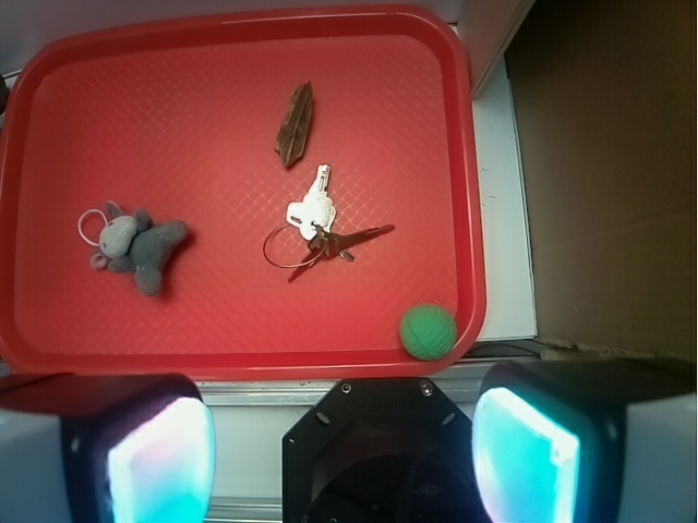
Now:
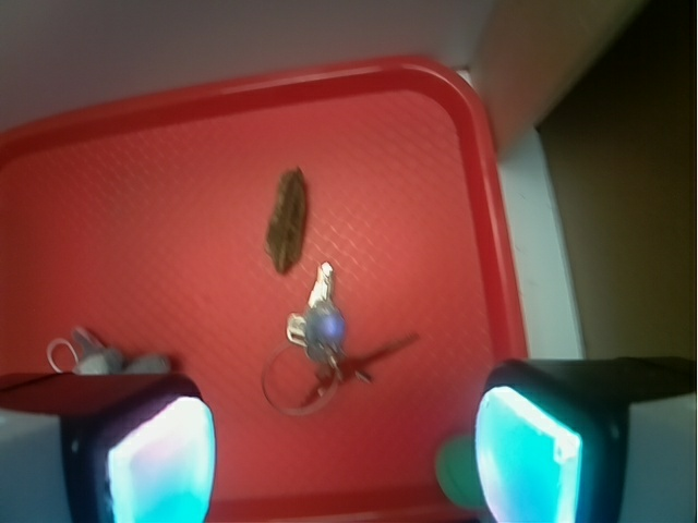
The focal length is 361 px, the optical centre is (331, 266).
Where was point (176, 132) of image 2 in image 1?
[209, 51]
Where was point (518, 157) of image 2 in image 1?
[489, 95]
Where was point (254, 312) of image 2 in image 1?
[261, 198]
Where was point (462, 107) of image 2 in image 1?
[447, 50]
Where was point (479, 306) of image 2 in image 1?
[446, 208]
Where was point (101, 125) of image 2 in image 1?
[146, 40]
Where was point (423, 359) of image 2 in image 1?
[397, 246]
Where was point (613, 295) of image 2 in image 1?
[550, 193]
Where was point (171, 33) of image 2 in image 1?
out of view
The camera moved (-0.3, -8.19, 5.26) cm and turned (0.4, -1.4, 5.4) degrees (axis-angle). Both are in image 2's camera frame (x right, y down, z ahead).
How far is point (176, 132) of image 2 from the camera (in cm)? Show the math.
In image 1: (209, 51)
Lens distortion: too large to triangulate
Estimated depth: about 27.3 cm
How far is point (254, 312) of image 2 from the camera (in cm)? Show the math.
In image 1: (261, 198)
Lens distortion: small
Corrected for the turn = (261, 198) rotated by (-0.4, 1.4, -5.4) degrees = (264, 207)
Shift in y = 207 - 312 = -105 px
Pixels from centre = 207 - 266 = -59 px
Depth = (focal length * move down - pixels from centre * move ahead) / shift = (361 * (-8.19) - (-59) * 5.26) / (-105) = (-2956.59 - (-310.34)) / (-105) = -2646.25 / (-105) = 25.2 cm
